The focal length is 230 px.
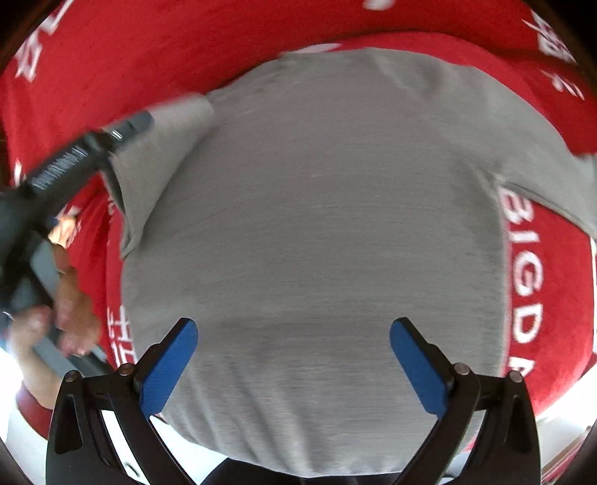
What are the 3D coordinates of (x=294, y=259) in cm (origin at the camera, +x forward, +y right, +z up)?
(17.4, -0.1, -0.4)

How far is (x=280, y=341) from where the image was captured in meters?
0.17

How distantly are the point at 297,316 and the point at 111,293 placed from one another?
0.36m

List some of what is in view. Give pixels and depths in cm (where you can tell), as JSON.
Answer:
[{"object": "small grey shirt", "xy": [317, 231], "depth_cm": 17.1}, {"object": "sleeve", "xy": [164, 148]}]

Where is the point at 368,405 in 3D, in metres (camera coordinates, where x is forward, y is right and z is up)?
(0.143, 0.057, -0.117)

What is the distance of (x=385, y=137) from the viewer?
0.16m

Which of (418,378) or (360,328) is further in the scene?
(360,328)

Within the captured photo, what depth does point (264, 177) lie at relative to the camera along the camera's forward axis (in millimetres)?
192

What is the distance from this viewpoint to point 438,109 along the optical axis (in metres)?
0.15

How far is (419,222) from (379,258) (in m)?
0.04

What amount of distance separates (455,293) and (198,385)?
24.9 centimetres

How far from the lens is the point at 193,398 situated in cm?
20.0

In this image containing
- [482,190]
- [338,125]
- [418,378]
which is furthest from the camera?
[338,125]

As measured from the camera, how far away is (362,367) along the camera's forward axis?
0.487 feet

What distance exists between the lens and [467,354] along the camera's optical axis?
122 millimetres

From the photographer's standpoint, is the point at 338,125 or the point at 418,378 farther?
the point at 338,125

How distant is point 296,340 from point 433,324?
0.10m

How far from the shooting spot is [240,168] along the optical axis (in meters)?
0.20
